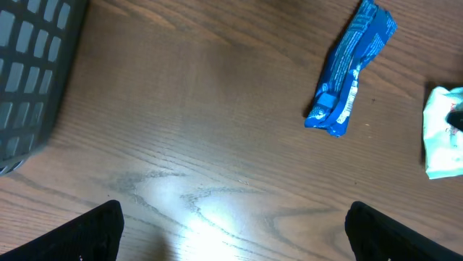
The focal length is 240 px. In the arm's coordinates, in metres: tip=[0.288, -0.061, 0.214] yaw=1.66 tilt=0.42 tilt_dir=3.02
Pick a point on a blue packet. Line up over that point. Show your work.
Blue packet: at (349, 69)
Where the gripper would land: (216, 147)
Gap right in the image ≈ 0.167 m
Gap up in the image ≈ 0.104 m
Image right, in the arm's axes = (cos(yaw), sin(yaw)) = (cos(1.66), sin(1.66)) = (-0.089, 0.996)
Image up, in the arm's axes = (-sin(yaw), cos(yaw)) = (-0.996, -0.089)
Move = gap right * image right + gap up * image up = 0.167 * (-0.089, 0.996) + 0.104 * (-0.996, -0.089) = (-0.118, 0.157) m
New position = tip + move = (0.288, -0.061) + (-0.118, 0.157) = (0.170, 0.096) m
Distance to move = sqrt((-0.118)^2 + 0.157^2) = 0.196 m
Lined up before the move (within 0.02 m)? 0.196 >= 0.02, so no
